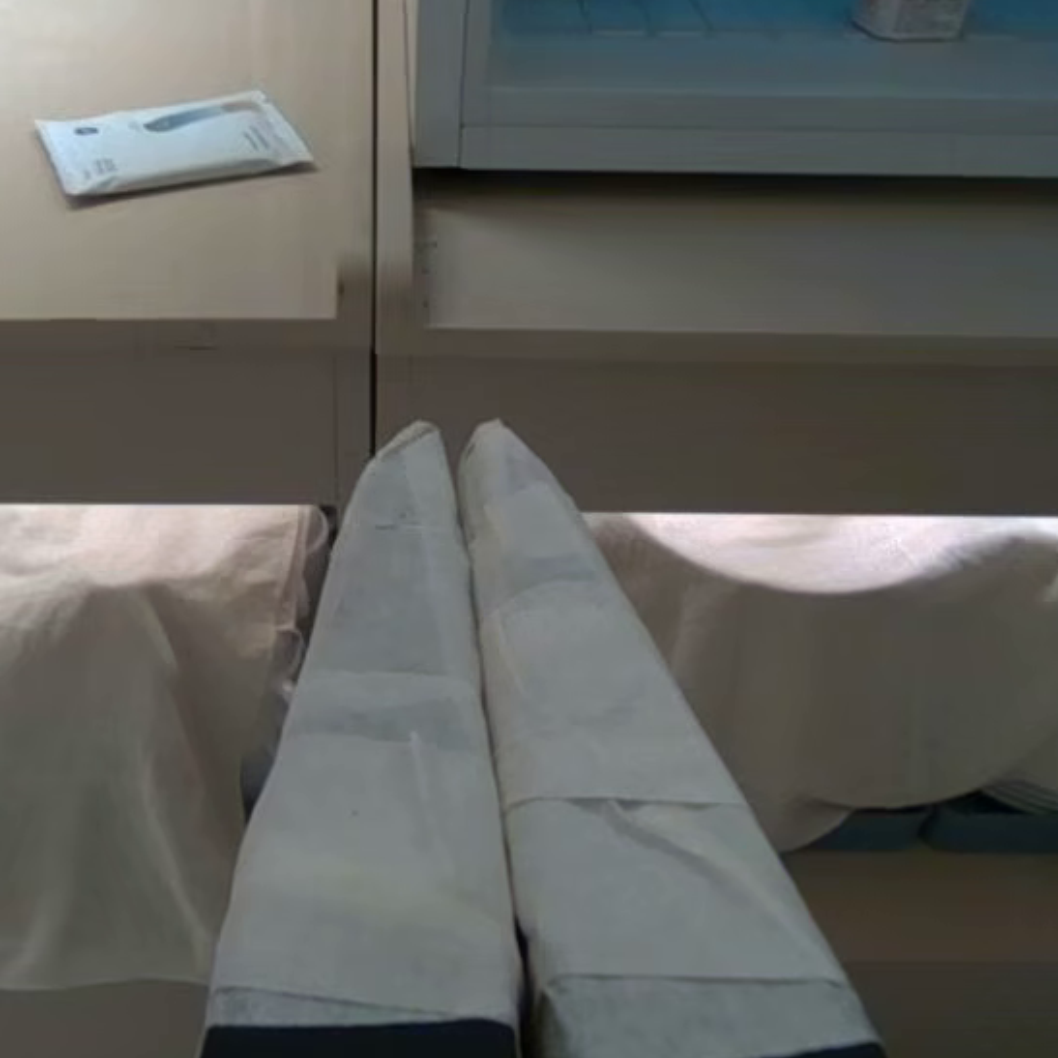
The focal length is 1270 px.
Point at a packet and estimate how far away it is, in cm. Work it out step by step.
Location: (211, 140)
Opposite edges: (50, 162), (291, 127)
Size in the image = √((291 − 50)² + (162 − 127)²) = 244 px
Physical size ≈ 12.2 cm
Depth = focal length × physical size / size in the image = 1270 × 12.2 / 244 = 63.5 cm
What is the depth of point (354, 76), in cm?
70.3
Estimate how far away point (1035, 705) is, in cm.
79.7
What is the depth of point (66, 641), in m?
0.800
